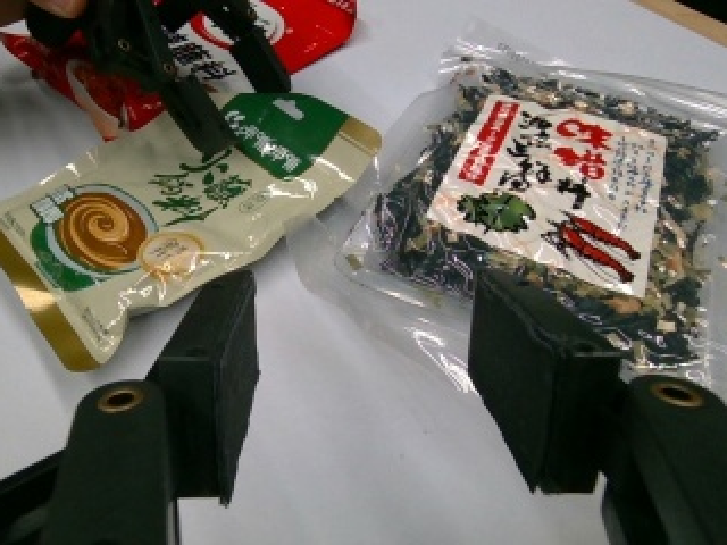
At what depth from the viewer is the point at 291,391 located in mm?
200

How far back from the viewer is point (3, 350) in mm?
204

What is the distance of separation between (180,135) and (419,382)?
0.639ft

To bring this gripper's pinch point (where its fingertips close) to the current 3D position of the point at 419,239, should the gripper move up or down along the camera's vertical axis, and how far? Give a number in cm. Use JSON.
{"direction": "up", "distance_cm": 2.2}

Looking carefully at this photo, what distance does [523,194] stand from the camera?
249 millimetres

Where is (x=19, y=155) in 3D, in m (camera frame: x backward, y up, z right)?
(-0.278, 0.070, -0.206)

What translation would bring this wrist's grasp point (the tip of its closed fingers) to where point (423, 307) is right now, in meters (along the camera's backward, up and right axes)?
(-0.099, -0.008, 0.026)

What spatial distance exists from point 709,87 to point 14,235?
427mm

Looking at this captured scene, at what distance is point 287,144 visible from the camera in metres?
0.263

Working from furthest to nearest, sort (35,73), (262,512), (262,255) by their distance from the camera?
(35,73), (262,255), (262,512)

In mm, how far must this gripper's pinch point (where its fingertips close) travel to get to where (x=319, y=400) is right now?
98

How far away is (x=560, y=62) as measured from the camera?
1.140 ft

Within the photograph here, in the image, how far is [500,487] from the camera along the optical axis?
0.184 meters

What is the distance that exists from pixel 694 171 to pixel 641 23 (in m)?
0.185

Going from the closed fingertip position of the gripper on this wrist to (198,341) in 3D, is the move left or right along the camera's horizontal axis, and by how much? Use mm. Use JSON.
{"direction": "left", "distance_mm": 24}

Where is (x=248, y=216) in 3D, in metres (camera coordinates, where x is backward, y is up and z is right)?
(-0.246, 0.028, -0.058)

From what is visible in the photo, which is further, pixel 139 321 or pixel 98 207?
pixel 98 207

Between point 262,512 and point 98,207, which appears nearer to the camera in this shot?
point 262,512

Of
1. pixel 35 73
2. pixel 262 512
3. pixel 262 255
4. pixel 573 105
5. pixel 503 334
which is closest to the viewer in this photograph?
pixel 503 334

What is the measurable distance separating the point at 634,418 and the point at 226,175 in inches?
9.20

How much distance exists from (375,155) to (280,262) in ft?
0.254

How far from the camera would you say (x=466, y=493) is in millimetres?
181

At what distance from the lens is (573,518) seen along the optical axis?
0.179 meters

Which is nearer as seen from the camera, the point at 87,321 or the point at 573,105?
the point at 87,321

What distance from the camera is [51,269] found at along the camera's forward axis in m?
0.220

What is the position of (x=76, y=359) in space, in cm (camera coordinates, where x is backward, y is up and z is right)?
(-19.2, -3.6, -11.7)

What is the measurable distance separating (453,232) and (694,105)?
18.8cm
